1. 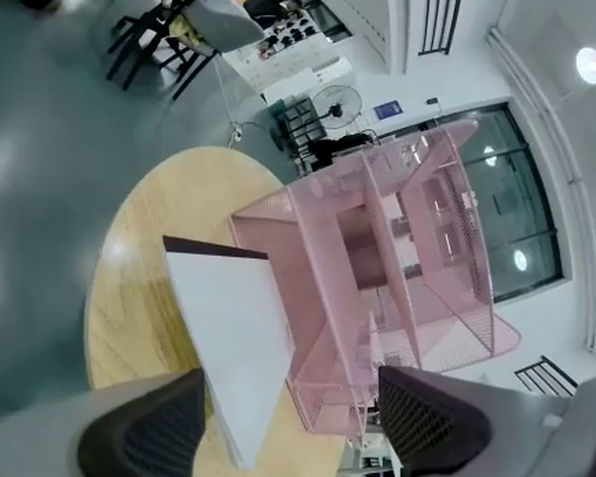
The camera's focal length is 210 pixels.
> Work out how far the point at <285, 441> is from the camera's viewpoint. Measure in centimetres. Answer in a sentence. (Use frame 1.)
It's about 17.1 cm away.
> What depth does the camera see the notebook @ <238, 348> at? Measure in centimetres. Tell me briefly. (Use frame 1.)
Approximately 9.9 cm.
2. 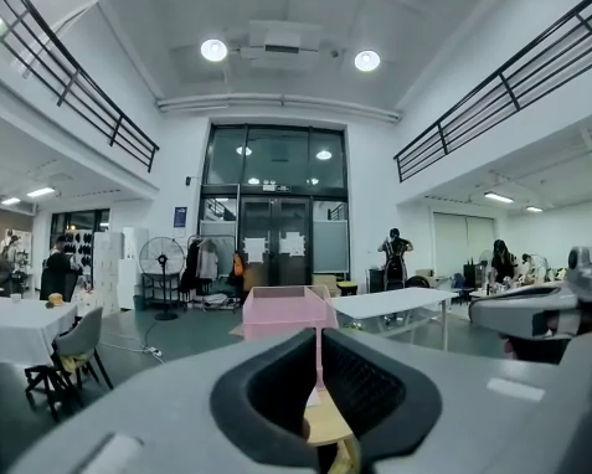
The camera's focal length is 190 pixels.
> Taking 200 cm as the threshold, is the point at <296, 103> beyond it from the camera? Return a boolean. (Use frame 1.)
true
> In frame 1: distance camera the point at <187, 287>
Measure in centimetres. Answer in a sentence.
The point at <187, 287> sits about 8.8 cm away.
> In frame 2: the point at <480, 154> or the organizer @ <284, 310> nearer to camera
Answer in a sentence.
The organizer @ <284, 310> is nearer the lens.
